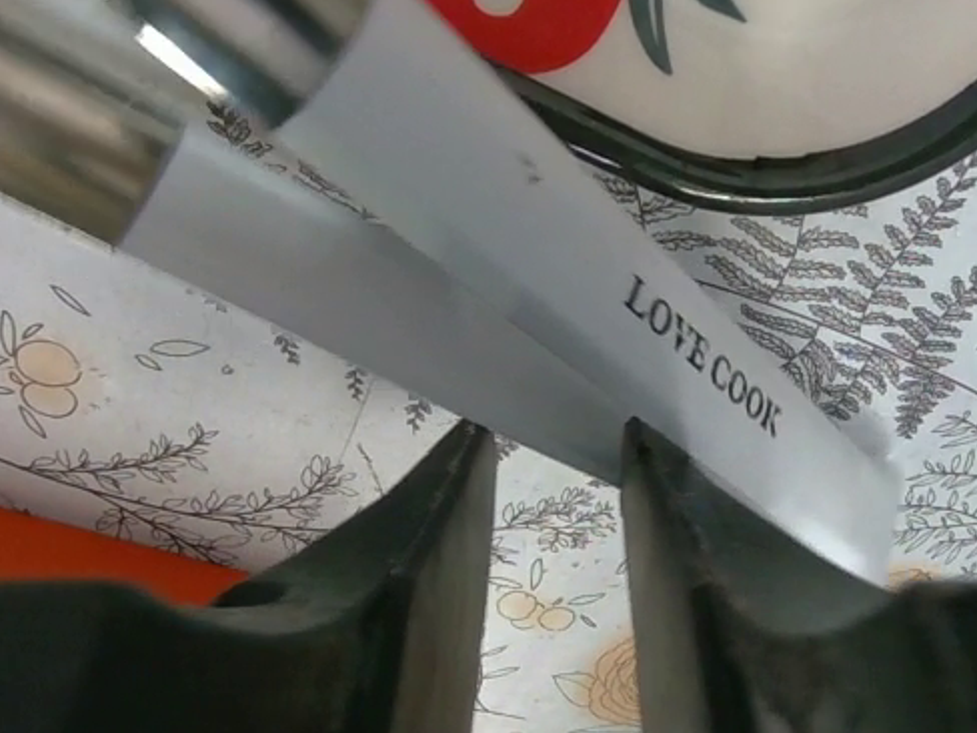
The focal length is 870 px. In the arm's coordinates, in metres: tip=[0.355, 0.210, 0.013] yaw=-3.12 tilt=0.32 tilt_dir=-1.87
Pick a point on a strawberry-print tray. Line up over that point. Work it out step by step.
Strawberry-print tray: at (779, 7)
Going straight down, the gripper lands at: (556, 424)
Error right in the image ≈ 0.032 m
Error up in the image ≈ 0.067 m
Image right, in the arm's axes = (cos(yaw), sin(yaw)) = (cos(-3.12), sin(-3.12)) = (-1.000, -0.022)
Image up, in the arm's axes = (-sin(yaw), cos(yaw)) = (0.022, -1.000)
Move = error right * image right + error up * image up = 0.032 * (-1.000, -0.022) + 0.067 * (0.022, -1.000) = (-0.031, -0.068) m
Goal = tip + move = (0.355, 0.210) + (-0.031, -0.068) = (0.324, 0.142) m
Length of the move = sqrt((-0.031)^2 + (-0.068)^2) = 0.075 m
Lined up before the move (within 0.02 m)? 0.075 >= 0.02, so no
